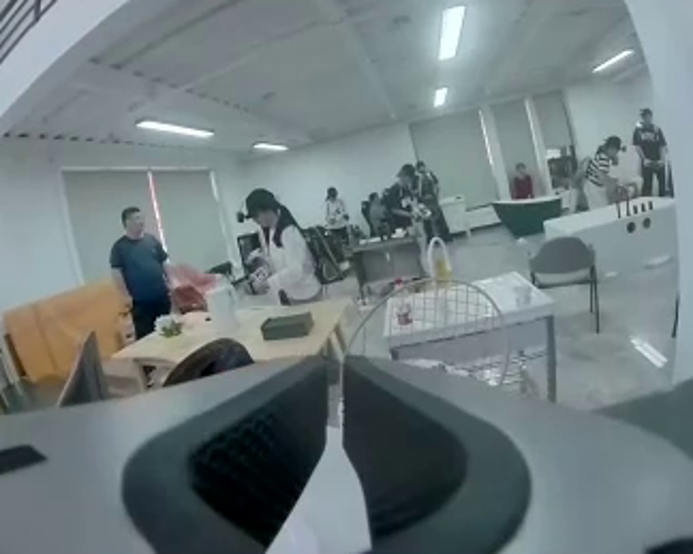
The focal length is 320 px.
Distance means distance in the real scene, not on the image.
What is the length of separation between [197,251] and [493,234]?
5.06 metres

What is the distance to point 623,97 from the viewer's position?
361.3 centimetres

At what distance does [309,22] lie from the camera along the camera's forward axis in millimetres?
2119

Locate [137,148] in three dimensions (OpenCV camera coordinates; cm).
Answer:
(-333.9, -189.9, 428.6)

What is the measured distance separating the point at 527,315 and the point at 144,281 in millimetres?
3098

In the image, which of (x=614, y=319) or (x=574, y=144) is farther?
(x=574, y=144)

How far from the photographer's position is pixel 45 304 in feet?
9.73

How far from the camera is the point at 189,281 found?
465.2cm

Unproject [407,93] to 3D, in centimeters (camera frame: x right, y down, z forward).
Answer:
(90.5, -261.6, 410.0)

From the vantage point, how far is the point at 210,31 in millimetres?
1902

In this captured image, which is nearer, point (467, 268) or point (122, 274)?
point (122, 274)

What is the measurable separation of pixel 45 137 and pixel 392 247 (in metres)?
4.52

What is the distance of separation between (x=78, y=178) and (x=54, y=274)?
1319 millimetres

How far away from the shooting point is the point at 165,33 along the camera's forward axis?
175.2cm

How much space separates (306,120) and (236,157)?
1426mm

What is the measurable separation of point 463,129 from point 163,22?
427.6cm

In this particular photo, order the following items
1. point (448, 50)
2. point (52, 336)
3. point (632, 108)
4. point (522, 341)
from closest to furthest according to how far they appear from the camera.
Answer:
1. point (522, 341)
2. point (448, 50)
3. point (52, 336)
4. point (632, 108)

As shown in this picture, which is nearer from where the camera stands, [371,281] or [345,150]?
[371,281]

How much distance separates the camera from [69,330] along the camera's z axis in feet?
10.64

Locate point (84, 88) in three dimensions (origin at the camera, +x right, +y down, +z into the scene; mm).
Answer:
(-2442, -1596, 2119)

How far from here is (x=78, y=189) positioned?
11.316 feet

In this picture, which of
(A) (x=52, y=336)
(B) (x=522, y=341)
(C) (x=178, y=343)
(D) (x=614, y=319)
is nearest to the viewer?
(B) (x=522, y=341)

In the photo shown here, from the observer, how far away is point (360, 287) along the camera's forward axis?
3.93 metres
